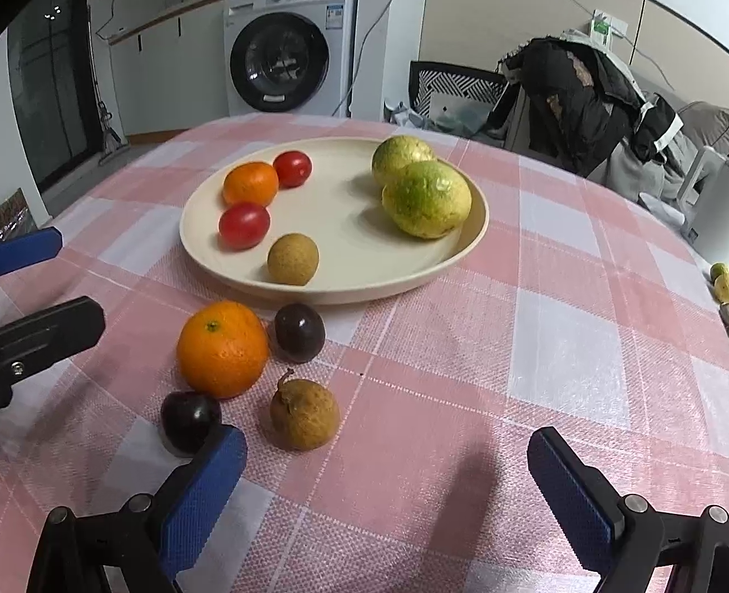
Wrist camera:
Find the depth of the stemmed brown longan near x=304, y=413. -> 4.5 in
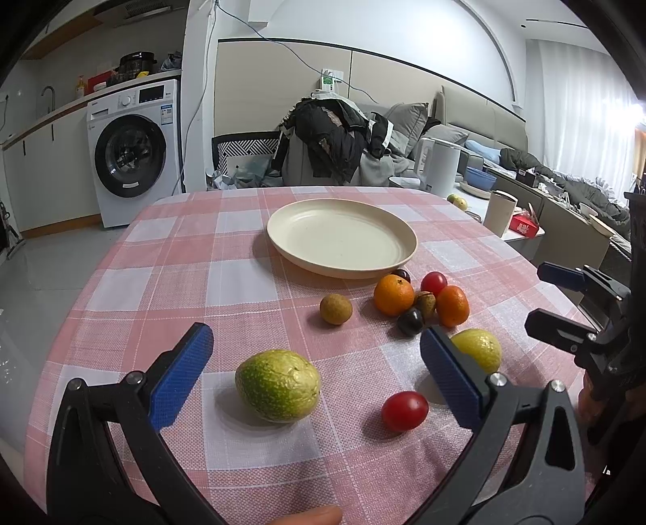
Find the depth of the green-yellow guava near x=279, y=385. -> 5.2 in
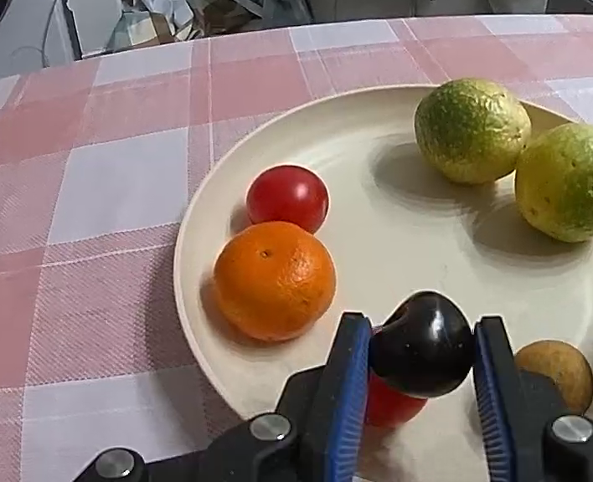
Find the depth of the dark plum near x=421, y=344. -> 4.7 in
